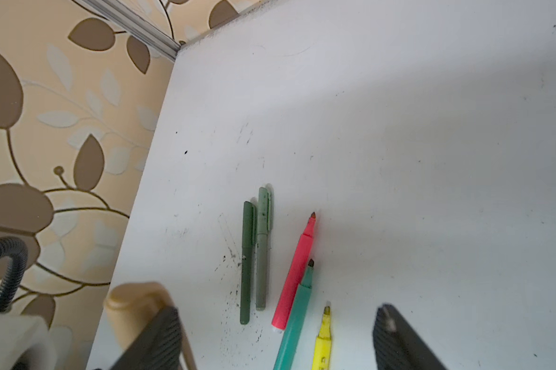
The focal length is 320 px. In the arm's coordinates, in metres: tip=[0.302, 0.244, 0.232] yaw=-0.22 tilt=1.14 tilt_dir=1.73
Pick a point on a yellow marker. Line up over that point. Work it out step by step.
Yellow marker: at (323, 342)
Where the gripper would land: (456, 335)
Gap right in the image ≈ -0.113 m
Gap up in the image ≈ -0.002 m
Image right, in the arm's axes = (cos(yaw), sin(yaw)) = (cos(-0.22), sin(-0.22)) = (0.976, -0.218)
Image up, in the arm's axes = (-sin(yaw), cos(yaw)) = (0.218, 0.976)
Move = gap right × image right + gap up × image up = -0.113 × (0.976, -0.218) + (-0.002) × (0.218, 0.976) = (-0.111, 0.023) m
Goal = tip + move = (0.302, 0.244) + (-0.111, 0.023) = (0.191, 0.267) m
Length of the move = √((-0.111)² + 0.023²) = 0.113 m
Lined up before moving (within 0.02 m)? 0.113 ≥ 0.02, so no
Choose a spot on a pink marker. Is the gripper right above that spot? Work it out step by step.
Pink marker: at (304, 246)
Where the gripper would land: (456, 335)
Gap right in the image ≈ -0.126 m
Gap up in the image ≈ 0.082 m
Image right, in the arm's axes = (cos(yaw), sin(yaw)) = (cos(-0.22), sin(-0.22)) = (0.976, -0.218)
Image up, in the arm's axes = (-sin(yaw), cos(yaw)) = (0.218, 0.976)
Move = gap right × image right + gap up × image up = -0.126 × (0.976, -0.218) + 0.082 × (0.218, 0.976) = (-0.105, 0.108) m
Goal = tip + move = (0.302, 0.244) + (-0.105, 0.108) = (0.197, 0.352) m
Length of the move = √((-0.105)² + 0.108²) = 0.151 m
Lined up (within 0.02 m)? 0.151 ≥ 0.02, so no
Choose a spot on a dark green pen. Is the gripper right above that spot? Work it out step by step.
Dark green pen: at (247, 205)
Where the gripper would land: (456, 335)
Gap right in the image ≈ -0.211 m
Gap up in the image ≈ 0.146 m
Image right, in the arm's axes = (cos(yaw), sin(yaw)) = (cos(-0.22), sin(-0.22)) = (0.976, -0.218)
Image up, in the arm's axes = (-sin(yaw), cos(yaw)) = (0.218, 0.976)
Move = gap right × image right + gap up × image up = -0.211 × (0.976, -0.218) + 0.146 × (0.218, 0.976) = (-0.174, 0.188) m
Goal = tip + move = (0.302, 0.244) + (-0.174, 0.188) = (0.128, 0.432) m
Length of the move = √((-0.174)² + 0.188²) = 0.256 m
Lined up (within 0.02 m)? 0.256 ≥ 0.02, so no
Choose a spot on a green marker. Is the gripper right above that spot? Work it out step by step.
Green marker: at (304, 291)
Where the gripper would land: (456, 335)
Gap right in the image ≈ -0.130 m
Gap up in the image ≈ 0.041 m
Image right, in the arm's axes = (cos(yaw), sin(yaw)) = (cos(-0.22), sin(-0.22)) = (0.976, -0.218)
Image up, in the arm's axes = (-sin(yaw), cos(yaw)) = (0.218, 0.976)
Move = gap right × image right + gap up × image up = -0.130 × (0.976, -0.218) + 0.041 × (0.218, 0.976) = (-0.118, 0.068) m
Goal = tip + move = (0.302, 0.244) + (-0.118, 0.068) = (0.184, 0.312) m
Length of the move = √((-0.118)² + 0.068²) = 0.136 m
Lined up (within 0.02 m)? 0.136 ≥ 0.02, so no
